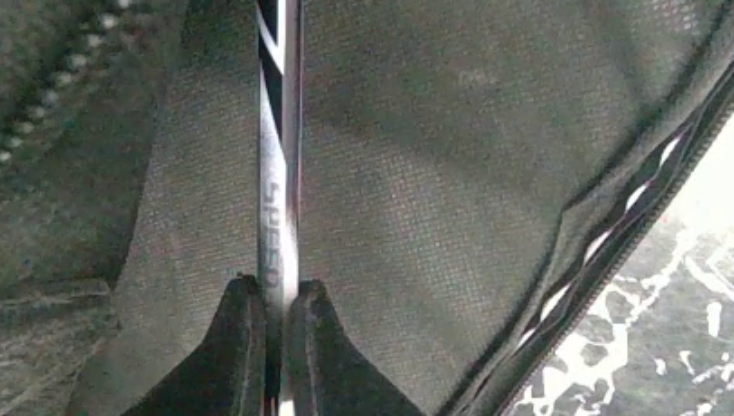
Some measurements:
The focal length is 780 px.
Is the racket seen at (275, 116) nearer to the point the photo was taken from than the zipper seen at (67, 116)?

no

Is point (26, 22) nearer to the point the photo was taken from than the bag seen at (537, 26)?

yes

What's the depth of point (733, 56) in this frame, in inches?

8.2

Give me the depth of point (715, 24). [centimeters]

20.6

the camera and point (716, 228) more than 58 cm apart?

no

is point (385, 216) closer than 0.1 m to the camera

no

